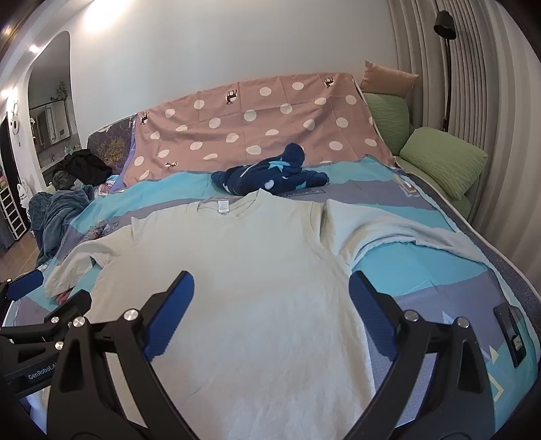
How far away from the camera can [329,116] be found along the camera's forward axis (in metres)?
1.01

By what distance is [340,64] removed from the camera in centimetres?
106.4

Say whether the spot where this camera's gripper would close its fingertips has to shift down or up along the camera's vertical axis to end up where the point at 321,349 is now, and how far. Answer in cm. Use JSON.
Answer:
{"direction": "down", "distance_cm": 10.7}

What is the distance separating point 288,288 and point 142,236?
335 millimetres

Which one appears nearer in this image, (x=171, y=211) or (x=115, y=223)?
(x=171, y=211)

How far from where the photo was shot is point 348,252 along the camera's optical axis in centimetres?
29.3

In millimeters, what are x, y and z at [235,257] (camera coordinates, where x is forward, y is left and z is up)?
(325, 58, -67)

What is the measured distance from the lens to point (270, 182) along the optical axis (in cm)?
49.6

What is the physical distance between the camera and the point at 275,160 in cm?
50.4

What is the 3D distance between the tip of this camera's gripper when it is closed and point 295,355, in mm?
127

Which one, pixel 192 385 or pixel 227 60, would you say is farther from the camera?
pixel 227 60

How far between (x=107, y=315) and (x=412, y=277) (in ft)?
1.55

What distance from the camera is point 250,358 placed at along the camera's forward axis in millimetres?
183

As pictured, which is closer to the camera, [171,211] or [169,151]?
[171,211]

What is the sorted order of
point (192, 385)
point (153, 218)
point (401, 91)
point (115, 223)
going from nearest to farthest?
point (192, 385), point (153, 218), point (115, 223), point (401, 91)

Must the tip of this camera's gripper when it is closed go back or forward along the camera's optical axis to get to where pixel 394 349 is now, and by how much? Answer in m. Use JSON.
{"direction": "back", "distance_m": 0.074}

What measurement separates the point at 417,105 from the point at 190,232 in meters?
1.55

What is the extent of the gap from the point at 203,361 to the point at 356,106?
4.216 feet

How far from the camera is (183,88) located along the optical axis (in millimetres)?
1089

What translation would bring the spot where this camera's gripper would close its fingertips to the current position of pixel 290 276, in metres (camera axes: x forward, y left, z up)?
(0.150, -0.026, -0.048)

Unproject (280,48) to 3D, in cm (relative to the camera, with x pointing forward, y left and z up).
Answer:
(101.5, -5.8, 106.3)

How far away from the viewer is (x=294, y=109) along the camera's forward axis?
1033mm

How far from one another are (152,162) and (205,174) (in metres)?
0.45

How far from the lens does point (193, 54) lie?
990mm

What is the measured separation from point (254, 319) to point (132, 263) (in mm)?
260

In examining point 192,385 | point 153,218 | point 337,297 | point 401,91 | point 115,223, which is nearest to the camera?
point 192,385

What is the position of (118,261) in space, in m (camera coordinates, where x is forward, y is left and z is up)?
(0.324, 0.304, -0.091)
